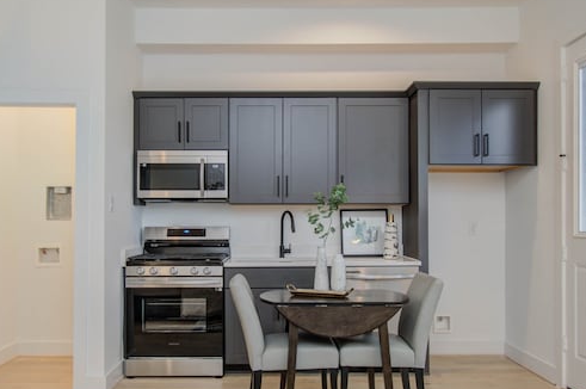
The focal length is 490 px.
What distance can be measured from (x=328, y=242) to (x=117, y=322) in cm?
193

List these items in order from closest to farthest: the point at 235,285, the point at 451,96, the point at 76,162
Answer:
the point at 235,285, the point at 76,162, the point at 451,96

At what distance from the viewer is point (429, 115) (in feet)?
13.3

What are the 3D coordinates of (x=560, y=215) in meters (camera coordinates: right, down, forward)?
(1.93, 0.15, 3.60)

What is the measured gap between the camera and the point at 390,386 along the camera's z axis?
2.75 metres

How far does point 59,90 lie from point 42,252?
1.71 metres

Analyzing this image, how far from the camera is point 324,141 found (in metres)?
4.23

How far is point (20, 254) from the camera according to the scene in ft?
14.5

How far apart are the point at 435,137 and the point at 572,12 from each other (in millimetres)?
1245

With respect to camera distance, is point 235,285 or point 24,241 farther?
point 24,241

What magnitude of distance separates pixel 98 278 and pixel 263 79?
90.0 inches

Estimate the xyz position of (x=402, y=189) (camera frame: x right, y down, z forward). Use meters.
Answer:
(0.93, -0.04, 4.21)

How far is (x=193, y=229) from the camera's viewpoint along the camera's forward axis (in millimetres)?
4389

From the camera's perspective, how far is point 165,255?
4158 millimetres

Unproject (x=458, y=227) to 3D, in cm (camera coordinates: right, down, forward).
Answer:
(151, 30, 452)

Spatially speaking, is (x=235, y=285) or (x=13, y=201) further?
(x=13, y=201)

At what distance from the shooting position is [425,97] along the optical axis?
160 inches

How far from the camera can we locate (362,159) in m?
4.22

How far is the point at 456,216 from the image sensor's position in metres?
4.53

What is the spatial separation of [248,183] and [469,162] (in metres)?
1.83

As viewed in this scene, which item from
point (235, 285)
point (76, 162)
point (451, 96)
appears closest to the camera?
point (235, 285)

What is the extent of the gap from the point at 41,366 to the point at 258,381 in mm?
2327
